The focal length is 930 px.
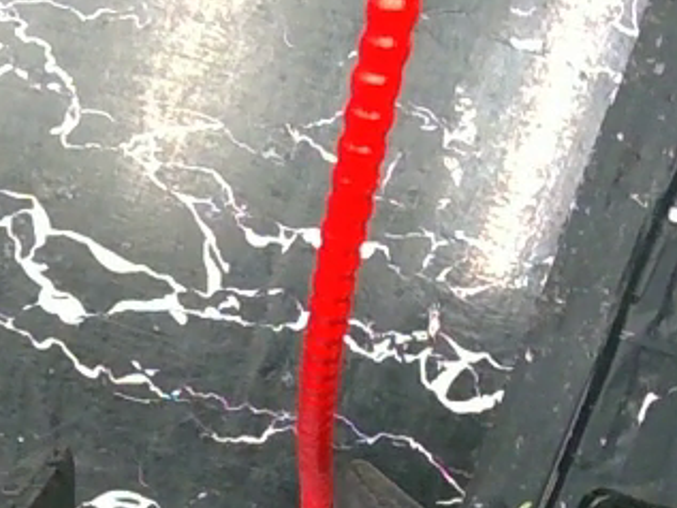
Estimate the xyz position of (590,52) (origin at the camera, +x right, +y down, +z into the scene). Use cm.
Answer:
(9.5, -7.7, 38.4)

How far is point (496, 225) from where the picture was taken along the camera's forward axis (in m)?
0.38

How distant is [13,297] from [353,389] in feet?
0.48

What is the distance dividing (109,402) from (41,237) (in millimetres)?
74

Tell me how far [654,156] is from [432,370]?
120 mm

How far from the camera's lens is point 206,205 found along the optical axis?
1.239 ft

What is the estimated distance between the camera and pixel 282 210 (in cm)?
37.9

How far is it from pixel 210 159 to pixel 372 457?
140 mm

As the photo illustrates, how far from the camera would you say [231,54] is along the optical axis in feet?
1.23

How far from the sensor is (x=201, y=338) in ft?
1.25

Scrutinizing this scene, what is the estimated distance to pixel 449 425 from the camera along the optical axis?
38.6 cm

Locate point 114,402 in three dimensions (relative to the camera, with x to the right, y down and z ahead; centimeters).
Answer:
(-9.5, 6.2, 37.9)

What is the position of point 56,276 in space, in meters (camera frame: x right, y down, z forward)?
(-0.118, 0.009, 0.376)

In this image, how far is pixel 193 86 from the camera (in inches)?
14.80

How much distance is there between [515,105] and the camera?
38.3 centimetres

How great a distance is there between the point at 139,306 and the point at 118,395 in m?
0.04

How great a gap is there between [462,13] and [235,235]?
12.3 cm

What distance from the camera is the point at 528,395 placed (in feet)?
1.28
